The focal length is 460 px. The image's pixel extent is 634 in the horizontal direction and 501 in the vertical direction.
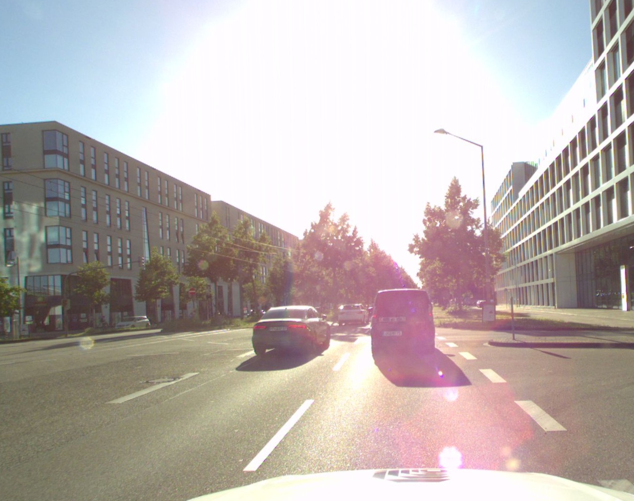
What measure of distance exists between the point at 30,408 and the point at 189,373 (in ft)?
10.7

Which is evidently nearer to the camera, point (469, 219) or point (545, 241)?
point (469, 219)

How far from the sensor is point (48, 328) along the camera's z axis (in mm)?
62062

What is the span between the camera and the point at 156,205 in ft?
272

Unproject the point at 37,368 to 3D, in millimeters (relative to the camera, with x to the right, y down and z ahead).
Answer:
(-7000, 3074, 13234)

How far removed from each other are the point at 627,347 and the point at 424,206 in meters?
30.0

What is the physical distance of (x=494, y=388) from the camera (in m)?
6.86

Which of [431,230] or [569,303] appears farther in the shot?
[569,303]

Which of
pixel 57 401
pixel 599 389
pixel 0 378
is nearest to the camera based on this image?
pixel 599 389

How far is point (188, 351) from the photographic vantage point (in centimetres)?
1590

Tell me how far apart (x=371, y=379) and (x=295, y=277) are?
5462 cm

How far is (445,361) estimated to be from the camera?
33.4ft

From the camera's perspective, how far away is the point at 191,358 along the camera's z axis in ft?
45.3

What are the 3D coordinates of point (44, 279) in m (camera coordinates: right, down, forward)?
(-31.65, 3.80, 62.49)

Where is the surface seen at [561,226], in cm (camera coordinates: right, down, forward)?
(2739, -277, 4747)

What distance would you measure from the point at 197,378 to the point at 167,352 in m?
7.02

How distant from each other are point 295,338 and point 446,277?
30.4m

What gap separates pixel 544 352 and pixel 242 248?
4365cm

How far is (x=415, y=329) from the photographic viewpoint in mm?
11391

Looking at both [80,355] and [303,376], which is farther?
[80,355]

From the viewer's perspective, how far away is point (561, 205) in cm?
4775

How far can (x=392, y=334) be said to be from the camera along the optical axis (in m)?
11.6

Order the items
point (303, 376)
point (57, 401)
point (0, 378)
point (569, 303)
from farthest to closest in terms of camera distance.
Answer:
point (569, 303)
point (0, 378)
point (303, 376)
point (57, 401)
